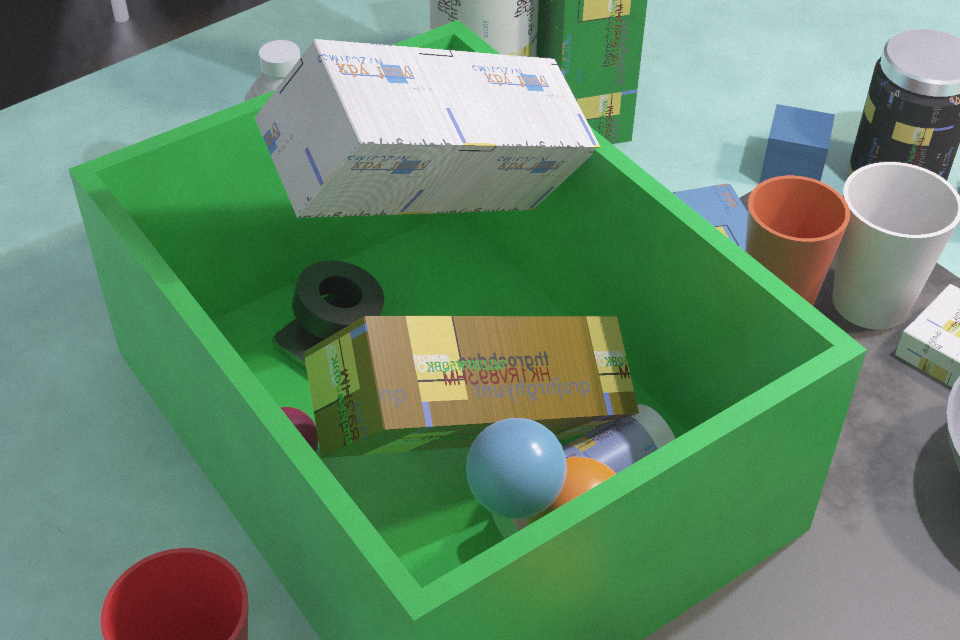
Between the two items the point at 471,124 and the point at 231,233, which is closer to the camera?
the point at 471,124

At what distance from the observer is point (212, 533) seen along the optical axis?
0.85 meters

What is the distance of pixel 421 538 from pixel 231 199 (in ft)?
0.89

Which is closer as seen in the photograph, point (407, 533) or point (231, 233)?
point (407, 533)

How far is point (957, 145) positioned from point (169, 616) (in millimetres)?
698

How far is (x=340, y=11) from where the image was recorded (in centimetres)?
127.5

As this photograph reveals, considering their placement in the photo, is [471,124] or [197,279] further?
[197,279]

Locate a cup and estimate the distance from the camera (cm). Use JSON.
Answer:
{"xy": [885, 258], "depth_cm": 91.9}

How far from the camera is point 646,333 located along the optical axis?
896 millimetres

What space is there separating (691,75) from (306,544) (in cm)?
66.0

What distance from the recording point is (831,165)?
111.5 cm

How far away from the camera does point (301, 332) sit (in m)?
0.96

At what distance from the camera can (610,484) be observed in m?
0.67

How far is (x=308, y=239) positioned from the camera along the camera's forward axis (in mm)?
986

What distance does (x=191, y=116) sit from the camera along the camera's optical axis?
1156mm

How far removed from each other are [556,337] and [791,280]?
0.20 metres

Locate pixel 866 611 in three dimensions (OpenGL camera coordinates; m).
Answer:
(0.238, -0.179, -0.810)

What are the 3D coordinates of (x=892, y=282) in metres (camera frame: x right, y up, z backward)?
(0.293, 0.027, -0.935)
